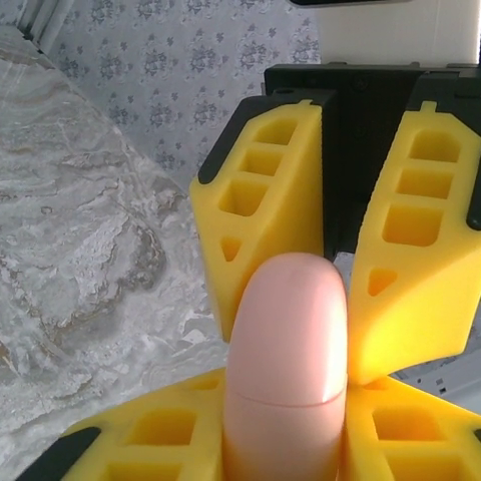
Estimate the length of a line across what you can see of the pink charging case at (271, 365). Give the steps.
Real size ≈ 1.9 cm
Edge pixels: (227, 364), (346, 369)
Apparent size = √((346 − 227)² + (369 − 364)²) = 119 px
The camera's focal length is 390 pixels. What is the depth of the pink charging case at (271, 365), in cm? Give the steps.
Depth = focal length × real size ÷ apparent size = 390 × 1.9 ÷ 119 = 6.2 cm
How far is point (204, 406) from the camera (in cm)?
6.7
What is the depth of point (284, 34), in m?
0.594
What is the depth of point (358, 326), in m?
0.068
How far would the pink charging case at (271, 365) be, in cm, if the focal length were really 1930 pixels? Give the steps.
Depth = focal length × real size ÷ apparent size = 1930 × 1.9 ÷ 119 = 30.8 cm
